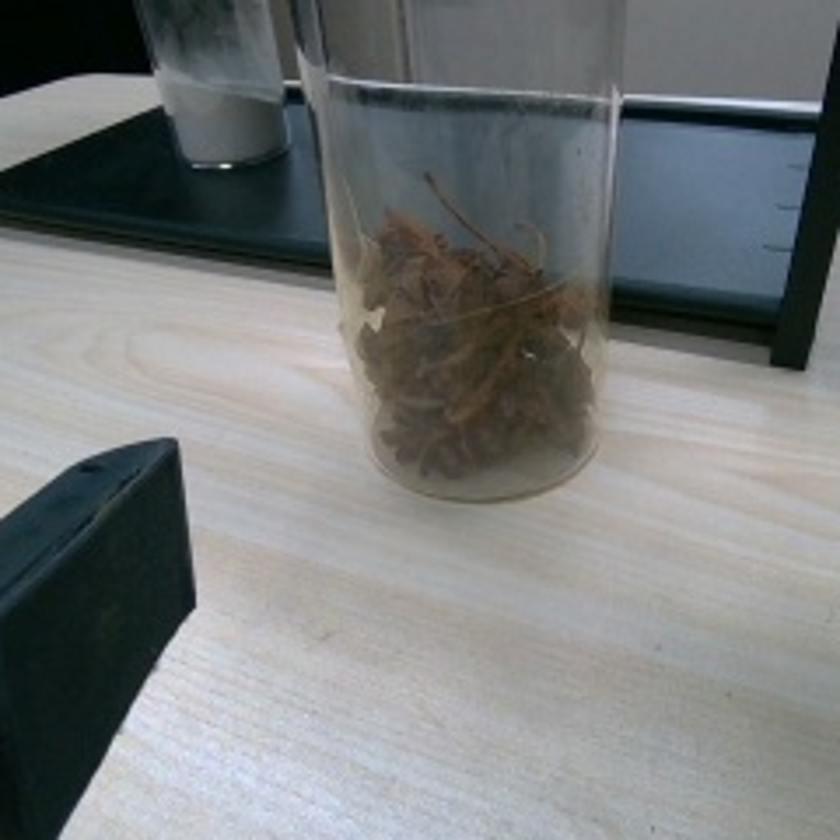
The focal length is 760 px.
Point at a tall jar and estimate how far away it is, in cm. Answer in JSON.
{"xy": [463, 89], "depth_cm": 13.6}
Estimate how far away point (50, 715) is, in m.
0.065
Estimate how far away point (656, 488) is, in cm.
18.8
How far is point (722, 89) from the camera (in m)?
1.485
